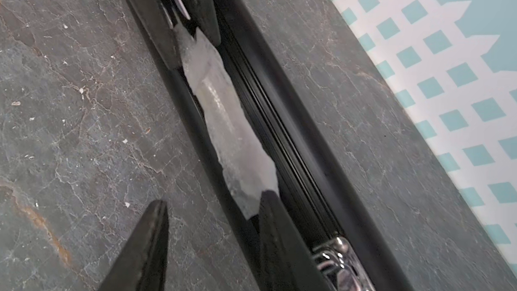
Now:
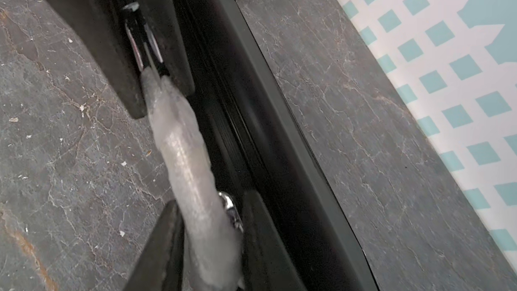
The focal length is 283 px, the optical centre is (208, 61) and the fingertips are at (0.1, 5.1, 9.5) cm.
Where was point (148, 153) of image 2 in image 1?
[147, 130]
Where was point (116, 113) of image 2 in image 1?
[115, 95]
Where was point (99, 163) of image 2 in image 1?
[101, 141]
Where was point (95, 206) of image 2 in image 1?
[100, 180]
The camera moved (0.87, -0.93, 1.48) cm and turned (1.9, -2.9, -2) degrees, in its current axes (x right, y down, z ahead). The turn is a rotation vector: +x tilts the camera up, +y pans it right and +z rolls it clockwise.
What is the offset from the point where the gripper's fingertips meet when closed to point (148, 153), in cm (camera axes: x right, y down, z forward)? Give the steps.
In image 1: (147, 130)
Lens distortion: small, but non-square pixels can throw off triangulation
Depth by eye ≈ 27.9 cm
Right of the camera ≈ -5.9 cm
Down from the camera ≈ 8.4 cm
Offset = (right, down, depth) - fingertips = (-5.9, 8.4, 27.9) - (0.1, 5.1, 9.5) = (-6.0, 3.3, 18.4) cm
If I closed now, would that point be between the fingertips? no
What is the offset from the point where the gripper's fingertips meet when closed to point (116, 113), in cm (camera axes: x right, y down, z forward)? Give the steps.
In image 1: (115, 95)
Lens distortion: small
With the camera's turn undone = (115, 95) rotated by (-1.9, 2.9, 2) degrees = (129, 101)
Parallax in x = 129 - 116 = 13 px
Pixels from centre = 129 - 208 = -79 px
Depth = (focal length × move right - pixels from centre × move ahead) / parallax = (283 × 0.87 - (-79) × 1.48) / 13 = (246.21 - (-116.92)) / 13 = 363.13 / 13 = 27.9 cm
Right of the camera ≈ -9.1 cm
Down from the camera ≈ 4.8 cm
Offset = (right, down, depth) - fingertips = (-9.1, 4.8, 27.9) - (0.1, 5.1, 9.5) = (-9.2, -0.3, 18.4) cm
If I closed now, would that point be between the fingertips? no
